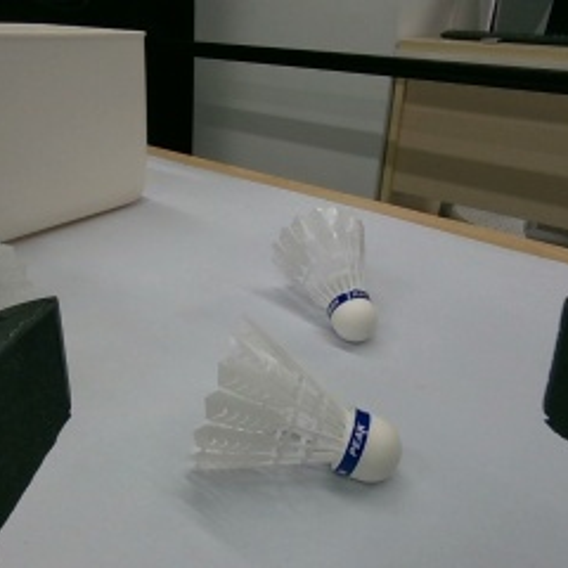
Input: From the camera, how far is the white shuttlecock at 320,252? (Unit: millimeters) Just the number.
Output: 305
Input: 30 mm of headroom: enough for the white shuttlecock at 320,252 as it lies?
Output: No
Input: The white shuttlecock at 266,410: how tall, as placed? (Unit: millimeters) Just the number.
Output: 46
